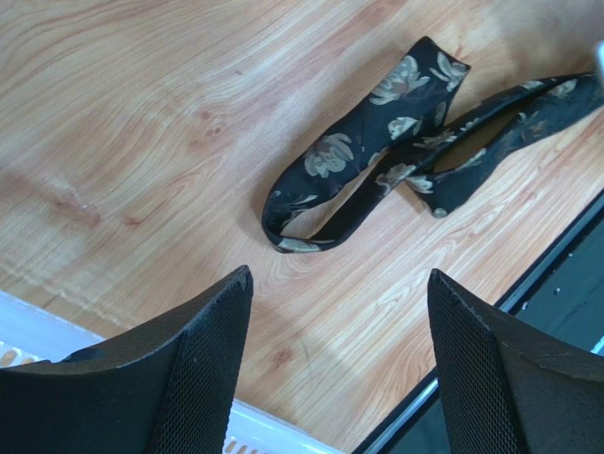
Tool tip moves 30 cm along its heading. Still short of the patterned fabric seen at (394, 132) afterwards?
No.
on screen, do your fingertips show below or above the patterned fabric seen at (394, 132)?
Below.
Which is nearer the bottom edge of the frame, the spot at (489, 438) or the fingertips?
The spot at (489, 438).
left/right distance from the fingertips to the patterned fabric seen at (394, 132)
Right: 1.4 in.
